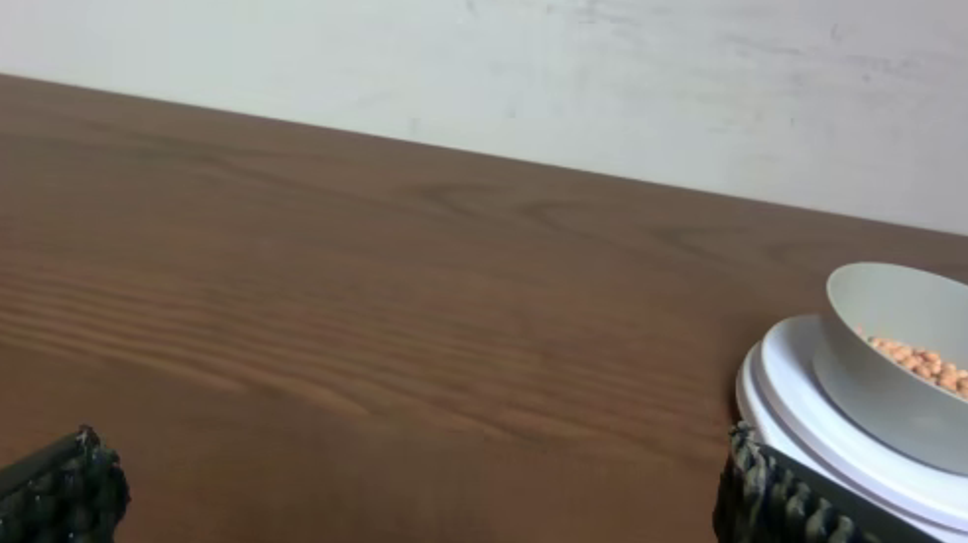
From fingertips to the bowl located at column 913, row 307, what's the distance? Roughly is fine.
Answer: 37 cm
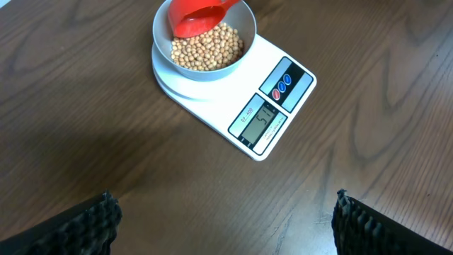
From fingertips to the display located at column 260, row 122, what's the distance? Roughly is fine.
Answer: 22 cm
